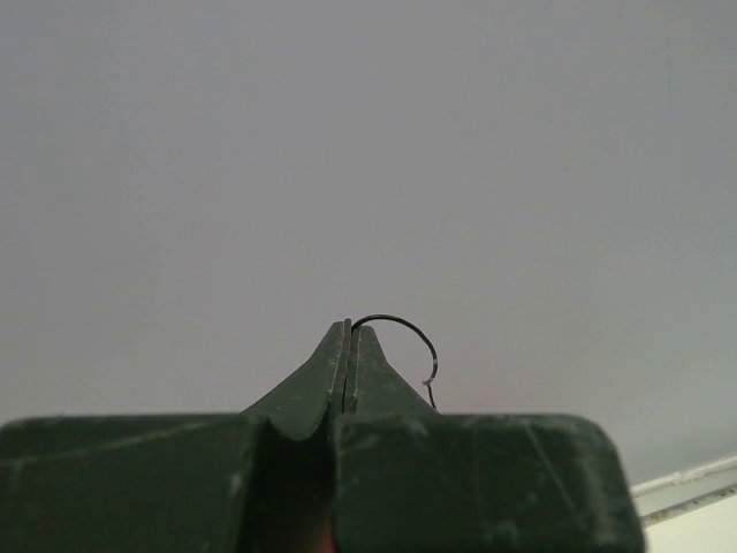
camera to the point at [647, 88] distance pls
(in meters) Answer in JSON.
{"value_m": 0.300}
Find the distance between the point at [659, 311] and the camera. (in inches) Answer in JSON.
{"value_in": 15.6}
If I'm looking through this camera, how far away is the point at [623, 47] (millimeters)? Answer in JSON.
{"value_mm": 283}
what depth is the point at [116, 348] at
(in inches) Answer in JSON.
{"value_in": 10.9}
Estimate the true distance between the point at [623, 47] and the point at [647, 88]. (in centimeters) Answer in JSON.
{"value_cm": 3.6}
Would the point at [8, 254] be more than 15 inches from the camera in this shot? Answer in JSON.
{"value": false}
